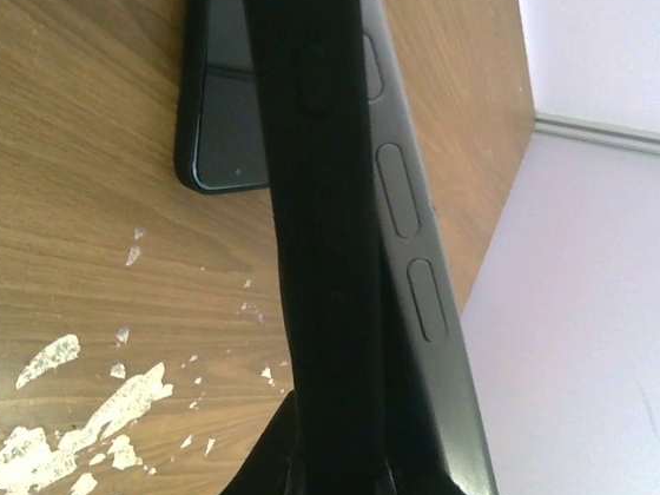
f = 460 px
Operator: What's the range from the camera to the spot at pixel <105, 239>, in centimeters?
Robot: roughly 19.3 centimeters
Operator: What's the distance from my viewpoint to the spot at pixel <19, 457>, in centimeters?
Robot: roughly 19.2 centimeters
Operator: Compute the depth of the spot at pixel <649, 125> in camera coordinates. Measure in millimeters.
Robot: roughly 712 millimeters
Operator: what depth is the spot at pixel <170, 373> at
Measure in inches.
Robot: roughly 9.8 inches
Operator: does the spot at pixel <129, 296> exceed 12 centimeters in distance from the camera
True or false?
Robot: true
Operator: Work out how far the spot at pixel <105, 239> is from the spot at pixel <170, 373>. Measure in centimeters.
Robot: roughly 9.1 centimeters
